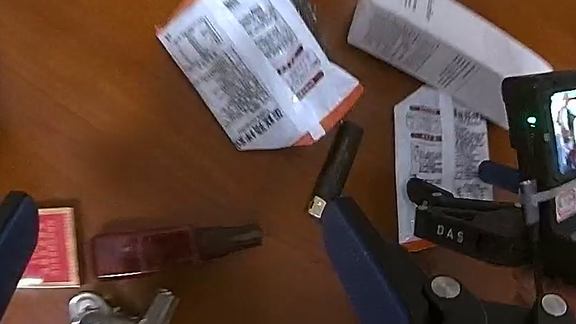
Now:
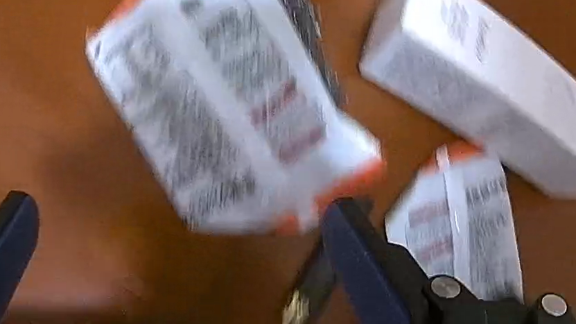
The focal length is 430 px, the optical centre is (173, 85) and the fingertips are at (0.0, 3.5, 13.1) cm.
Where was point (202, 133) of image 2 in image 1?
[245, 84]
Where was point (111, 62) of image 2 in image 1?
[179, 43]
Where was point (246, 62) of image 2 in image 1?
[270, 37]
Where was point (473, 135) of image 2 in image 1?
[435, 81]
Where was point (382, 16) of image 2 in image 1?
[360, 4]
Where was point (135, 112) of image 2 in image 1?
[198, 74]
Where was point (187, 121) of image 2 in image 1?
[234, 77]
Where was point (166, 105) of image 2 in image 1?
[220, 68]
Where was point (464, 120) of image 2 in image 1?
[424, 70]
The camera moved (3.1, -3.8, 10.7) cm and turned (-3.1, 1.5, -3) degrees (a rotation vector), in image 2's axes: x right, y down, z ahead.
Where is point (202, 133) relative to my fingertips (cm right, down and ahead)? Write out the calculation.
Match in image 1: (245, 84)
Lens distortion: small
Without the rotation = (245, 84) rotated by (3.1, -1.5, 3) degrees = (234, 64)
Shift in y = 64 - 133 = -69 px
Pixels from centre = 64 - 85 = -21 px
Depth = (focal length · move down - pixels from centre · move ahead) / shift = (430 · (-3.8) - (-21) · 10.7) / (-69) = (-1634 - (-224.7)) / (-69) = -1409.3 / (-69) = 20.4 cm
Right of the camera = (x - centre x) · depth / focal length = (202 - 173) · 20.4 / 430 = 1.4 cm
Down from the camera = (y - centre y) · depth / focal length = (133 - 85) · 20.4 / 430 = 2.3 cm
Offset = (right, down, depth) - fingertips = (1.4, 2.3, 20.4) - (0.0, 3.5, 13.1) = (1.4, -1.2, 7.3) cm
Between the fingers? no
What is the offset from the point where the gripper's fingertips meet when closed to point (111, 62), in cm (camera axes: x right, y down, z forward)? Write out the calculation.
Match in image 1: (179, 43)
Lens distortion: small
Without the rotation = (179, 43) rotated by (3.1, -1.5, 3) degrees = (171, 19)
Shift in x = 171 - 111 = 60 px
Pixels from centre = 171 - 173 = -2 px
Depth = (focal length · move right - pixels from centre · move ahead) / shift = (430 · 3.1 - (-2) · 10.7) / 60 = (1333 - (-21.4)) / 60 = 1354.4 / 60 = 22.6 cm
Right of the camera = (x - centre x) · depth / focal length = (111 - 173) · 22.6 / 430 = -3.3 cm
Down from the camera = (y - centre y) · depth / focal length = (62 - 85) · 22.6 / 430 = -1.2 cm
Offset = (right, down, depth) - fingertips = (-3.3, -1.2, 22.6) - (0.0, 3.5, 13.1) = (-3.3, -4.7, 9.5) cm
Between the fingers? no
